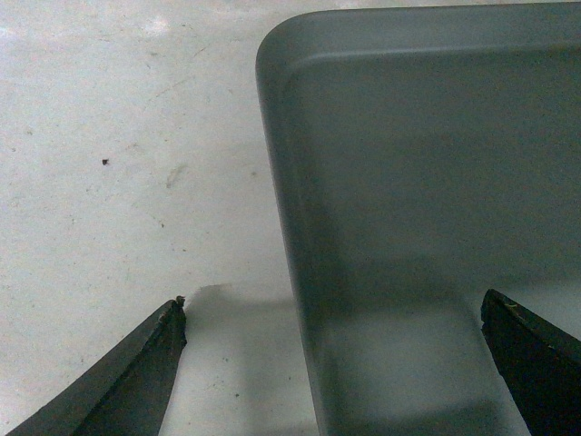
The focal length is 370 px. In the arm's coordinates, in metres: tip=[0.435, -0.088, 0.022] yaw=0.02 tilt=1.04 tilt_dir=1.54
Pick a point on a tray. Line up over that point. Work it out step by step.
Tray: at (427, 163)
Going straight down, the gripper lands at: (325, 314)
Gap right in the image ≈ 0.042 m
Gap up in the image ≈ 0.058 m
Image right, in the arm's axes = (cos(yaw), sin(yaw)) = (cos(0.02), sin(0.02)) = (1.000, 0.020)
Image up, in the arm's axes = (-sin(yaw), cos(yaw)) = (-0.020, 1.000)
Move = gap right × image right + gap up × image up = 0.042 × (1.000, 0.020) + 0.058 × (-0.020, 1.000) = (0.041, 0.059) m
New position = tip + move = (0.435, -0.088) + (0.041, 0.059) = (0.476, -0.029) m
Length of the move = √(0.041² + 0.059²) = 0.072 m
Lined up already (within 0.02 m)? 0.072 ≥ 0.02, so no
